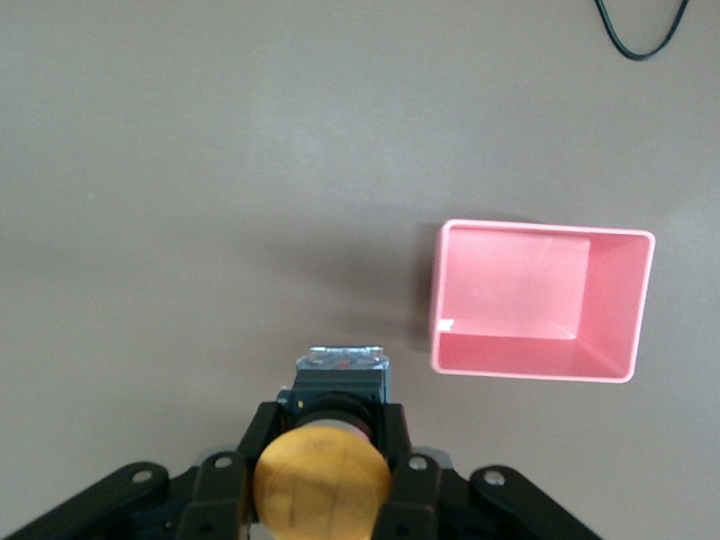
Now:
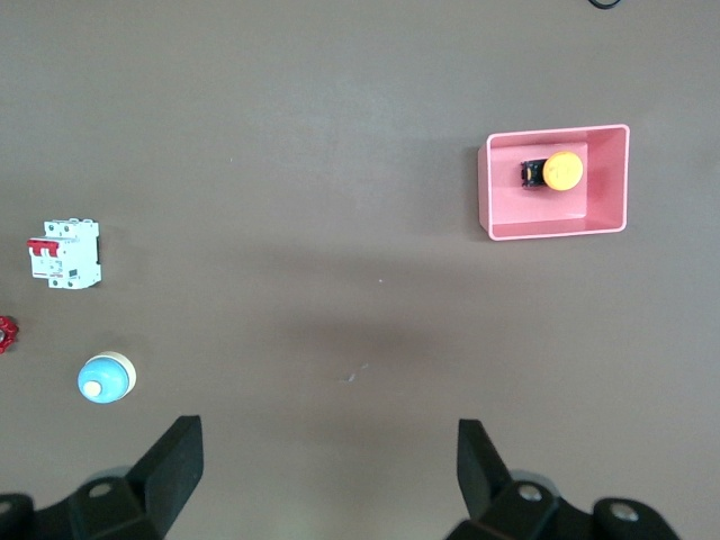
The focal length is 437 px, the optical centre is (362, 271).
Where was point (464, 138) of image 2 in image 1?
[419, 210]
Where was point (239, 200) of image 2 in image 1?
[97, 252]
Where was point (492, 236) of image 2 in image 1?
[436, 366]
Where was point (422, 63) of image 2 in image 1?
[373, 98]
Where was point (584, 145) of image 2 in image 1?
[585, 242]
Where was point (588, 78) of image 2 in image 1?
[602, 151]
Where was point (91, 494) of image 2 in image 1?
on the gripper
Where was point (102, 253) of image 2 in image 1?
out of view
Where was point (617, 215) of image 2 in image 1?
[622, 356]
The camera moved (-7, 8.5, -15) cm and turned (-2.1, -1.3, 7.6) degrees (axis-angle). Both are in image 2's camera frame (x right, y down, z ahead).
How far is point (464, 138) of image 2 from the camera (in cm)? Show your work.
Same point in image 1: (419, 210)
Lens distortion: small
Without the rotation = (419, 210) rotated by (2.1, 1.3, -7.6) degrees = (420, 186)
Shift in y = 186 − 138 = 48 px
Pixels from centre = 186 − 271 = -85 px
Depth = (focal length × move down − pixels from centre × move ahead) / shift = (437 × 8.5 − (-85) × (-15)) / 48 = (3714.5 − 1275) / 48 = 2439.5 / 48 = 50.8 cm
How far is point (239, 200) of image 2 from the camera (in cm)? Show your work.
Same point in image 1: (97, 252)
Lens distortion: small
Without the rotation = (97, 252) rotated by (2.1, 1.3, -7.6) degrees = (109, 270)
Shift in x = 109 − 239 = -130 px
Pixels from centre = 109 − 362 = -253 px
Depth = (focal length × move right − pixels from centre × move ahead) / shift = (437 × (-7) − (-253) × (-15)) / (-130) = (-3059 − 3795) / (-130) = -6854 / (-130) = 52.7 cm
